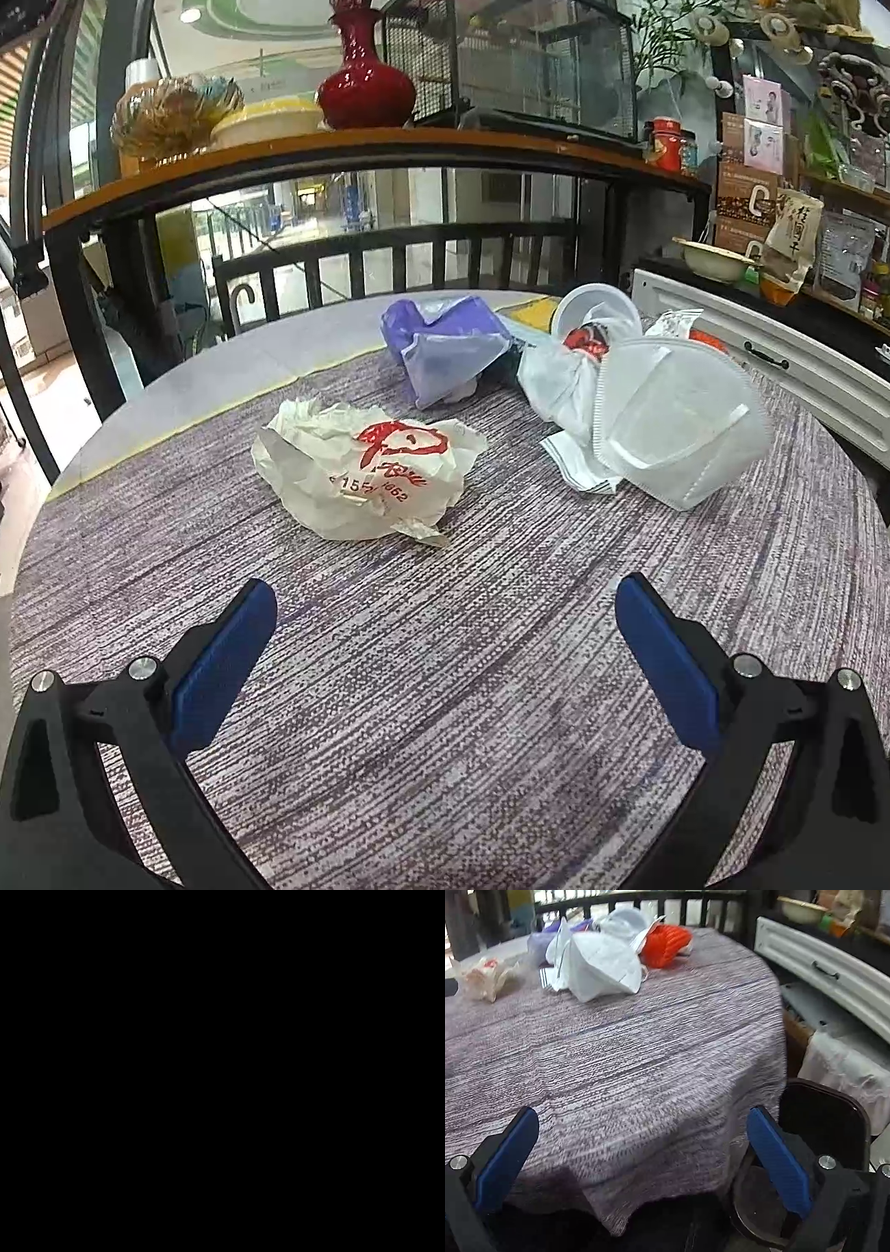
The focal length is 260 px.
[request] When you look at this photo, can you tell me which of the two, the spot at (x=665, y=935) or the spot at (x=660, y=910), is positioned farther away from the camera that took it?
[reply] My answer is the spot at (x=660, y=910).
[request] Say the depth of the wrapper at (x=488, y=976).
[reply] Roughly 27.9 cm from the viewpoint.
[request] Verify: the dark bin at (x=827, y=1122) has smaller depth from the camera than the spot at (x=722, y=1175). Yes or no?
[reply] No
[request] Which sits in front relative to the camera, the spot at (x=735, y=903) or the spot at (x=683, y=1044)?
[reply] The nearer one is the spot at (x=683, y=1044).
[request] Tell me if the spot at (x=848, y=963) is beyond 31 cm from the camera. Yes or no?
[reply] Yes
